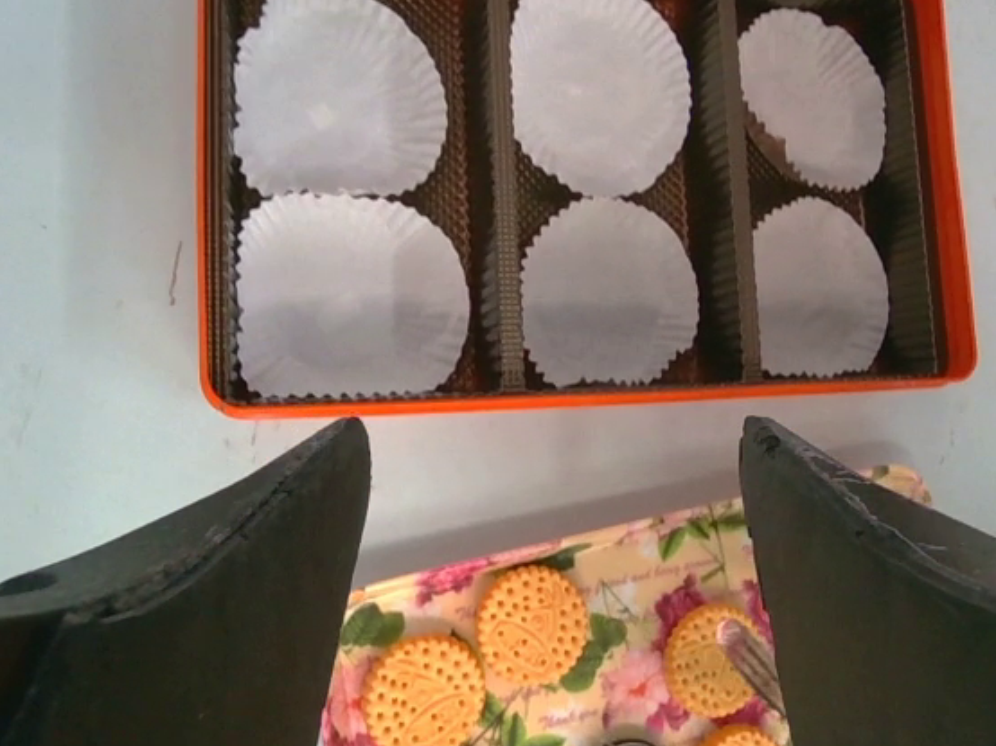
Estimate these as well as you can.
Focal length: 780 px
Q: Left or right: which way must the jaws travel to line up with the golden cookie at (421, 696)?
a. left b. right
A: a
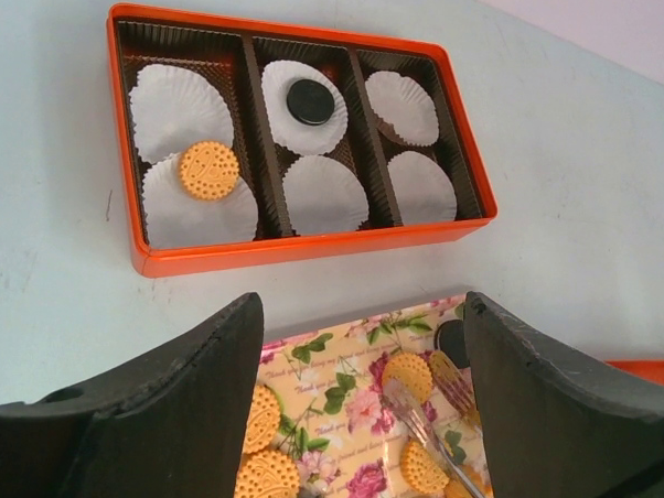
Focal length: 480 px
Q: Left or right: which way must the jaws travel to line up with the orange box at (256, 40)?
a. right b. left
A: b
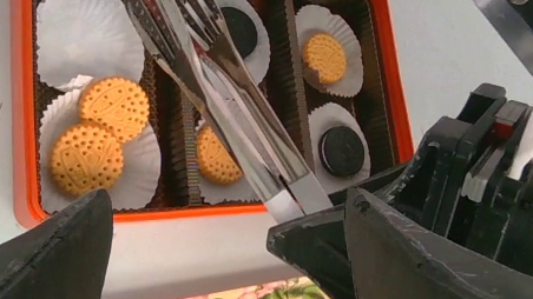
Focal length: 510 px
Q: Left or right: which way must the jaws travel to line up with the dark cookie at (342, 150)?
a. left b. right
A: b
